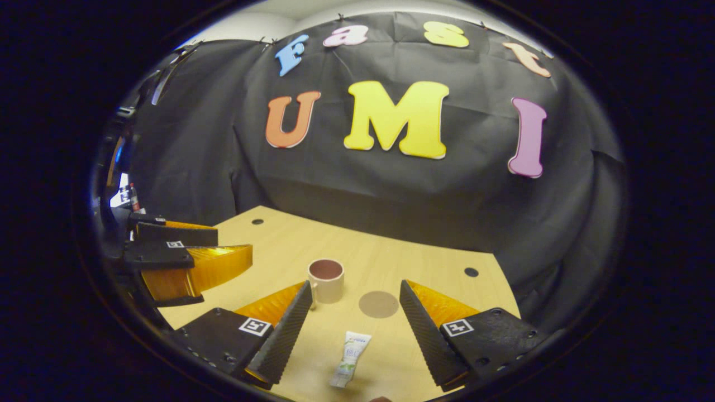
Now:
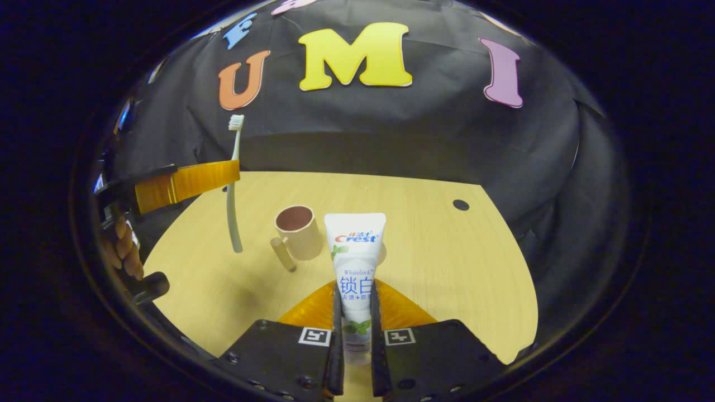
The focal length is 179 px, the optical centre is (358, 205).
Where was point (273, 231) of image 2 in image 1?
[298, 275]
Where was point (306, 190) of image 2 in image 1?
[333, 243]
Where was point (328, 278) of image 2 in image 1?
[343, 317]
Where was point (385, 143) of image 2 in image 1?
[410, 212]
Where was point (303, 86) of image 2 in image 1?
[347, 143]
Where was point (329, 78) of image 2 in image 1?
[372, 140]
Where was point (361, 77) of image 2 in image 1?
[400, 144]
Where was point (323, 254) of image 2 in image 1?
[343, 301]
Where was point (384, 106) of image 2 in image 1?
[414, 179]
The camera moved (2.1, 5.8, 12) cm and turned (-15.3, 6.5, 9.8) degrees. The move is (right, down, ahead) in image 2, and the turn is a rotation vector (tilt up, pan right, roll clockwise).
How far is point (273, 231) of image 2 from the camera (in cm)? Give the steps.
In image 1: (298, 275)
Lens distortion: too large to triangulate
Depth ≈ 44.0 cm
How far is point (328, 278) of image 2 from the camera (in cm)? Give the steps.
In image 1: (343, 317)
Lens distortion: too large to triangulate
Depth ≈ 32.3 cm
